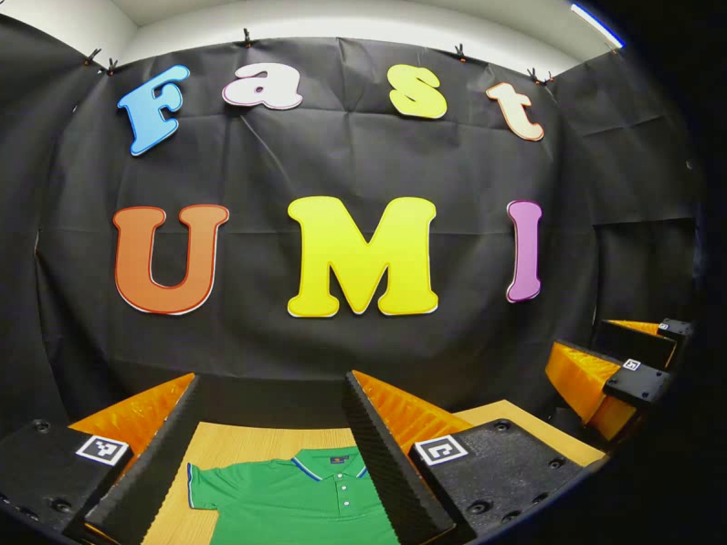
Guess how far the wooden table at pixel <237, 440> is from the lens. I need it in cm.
51.7cm
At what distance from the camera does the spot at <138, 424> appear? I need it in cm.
7.0cm
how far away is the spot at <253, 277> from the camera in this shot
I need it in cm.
59.3cm
